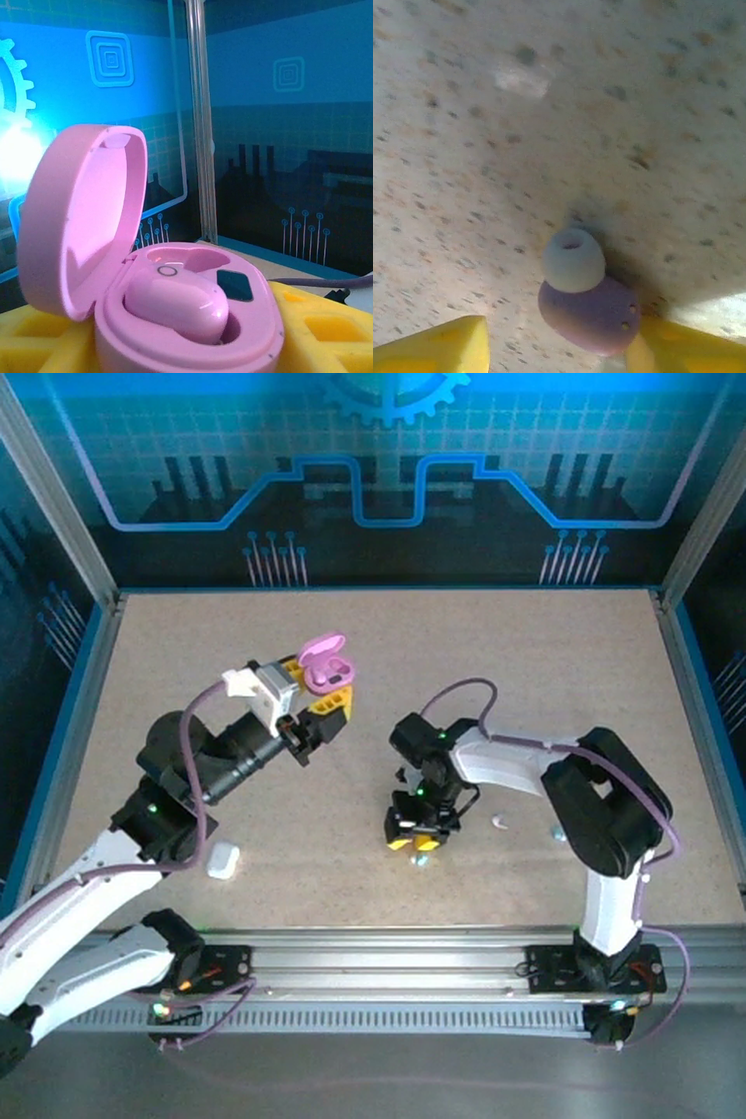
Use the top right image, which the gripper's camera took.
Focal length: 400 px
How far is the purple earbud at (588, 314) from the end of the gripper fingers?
2.0 cm
